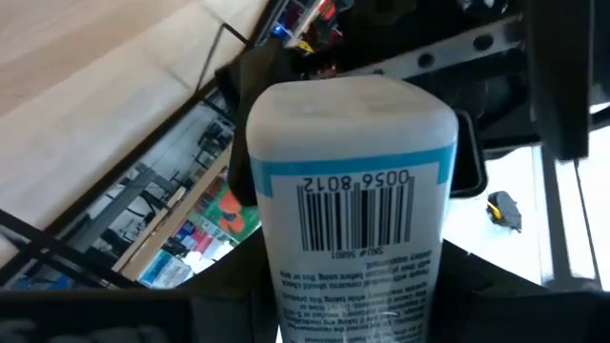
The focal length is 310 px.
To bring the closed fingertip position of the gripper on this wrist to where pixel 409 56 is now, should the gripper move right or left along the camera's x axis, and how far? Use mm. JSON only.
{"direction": "right", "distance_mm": 33}

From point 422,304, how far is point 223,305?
1.78 inches

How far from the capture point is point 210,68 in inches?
26.65

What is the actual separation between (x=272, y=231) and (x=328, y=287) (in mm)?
17

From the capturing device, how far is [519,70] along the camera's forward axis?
0.13 m

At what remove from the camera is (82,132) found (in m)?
0.38

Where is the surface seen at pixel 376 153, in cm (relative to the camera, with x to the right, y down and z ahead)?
(1.2, -0.3, 5.4)

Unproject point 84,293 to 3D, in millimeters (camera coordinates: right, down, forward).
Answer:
(-26, 14, 35)

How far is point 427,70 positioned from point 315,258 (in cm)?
10.5

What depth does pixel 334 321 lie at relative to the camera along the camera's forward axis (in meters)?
0.07

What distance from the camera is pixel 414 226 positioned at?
0.200ft

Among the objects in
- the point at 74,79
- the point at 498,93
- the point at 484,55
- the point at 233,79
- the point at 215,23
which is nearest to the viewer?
the point at 484,55

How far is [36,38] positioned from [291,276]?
0.861 ft

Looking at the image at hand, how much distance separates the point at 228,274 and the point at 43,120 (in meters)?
0.33

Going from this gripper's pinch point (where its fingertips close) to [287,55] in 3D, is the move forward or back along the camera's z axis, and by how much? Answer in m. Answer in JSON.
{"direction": "forward", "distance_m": 0.026}

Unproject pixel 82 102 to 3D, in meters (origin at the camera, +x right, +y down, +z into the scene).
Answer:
(-0.237, -0.075, 0.323)

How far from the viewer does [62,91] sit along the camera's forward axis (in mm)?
279

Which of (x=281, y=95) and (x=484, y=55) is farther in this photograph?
(x=484, y=55)

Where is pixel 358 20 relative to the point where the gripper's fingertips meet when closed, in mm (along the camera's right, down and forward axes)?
(13, -86, 27)

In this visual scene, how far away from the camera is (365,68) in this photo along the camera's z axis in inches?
5.42

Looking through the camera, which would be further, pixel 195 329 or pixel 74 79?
pixel 74 79

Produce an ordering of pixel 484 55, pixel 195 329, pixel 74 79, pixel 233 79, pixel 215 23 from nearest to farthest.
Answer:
pixel 195 329, pixel 484 55, pixel 233 79, pixel 74 79, pixel 215 23

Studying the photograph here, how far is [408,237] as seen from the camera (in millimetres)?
62

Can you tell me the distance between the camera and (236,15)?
56.8cm

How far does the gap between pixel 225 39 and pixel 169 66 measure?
195 mm

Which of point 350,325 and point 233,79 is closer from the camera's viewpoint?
point 350,325

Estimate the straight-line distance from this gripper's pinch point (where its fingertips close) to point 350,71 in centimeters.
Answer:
7.3
